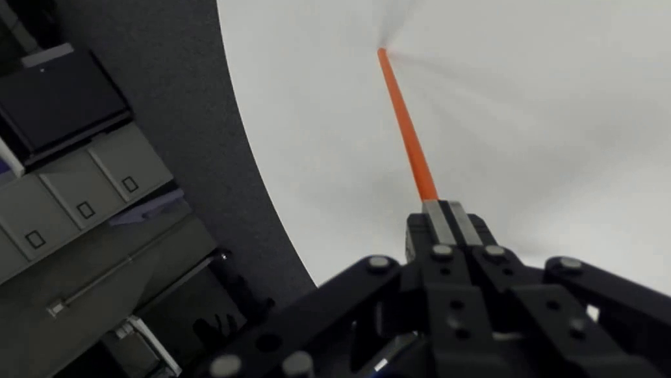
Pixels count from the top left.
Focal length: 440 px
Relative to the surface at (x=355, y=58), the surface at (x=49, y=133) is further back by 233 cm.
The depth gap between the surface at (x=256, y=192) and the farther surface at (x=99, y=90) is 47 cm.
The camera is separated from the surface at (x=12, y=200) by 275 cm.
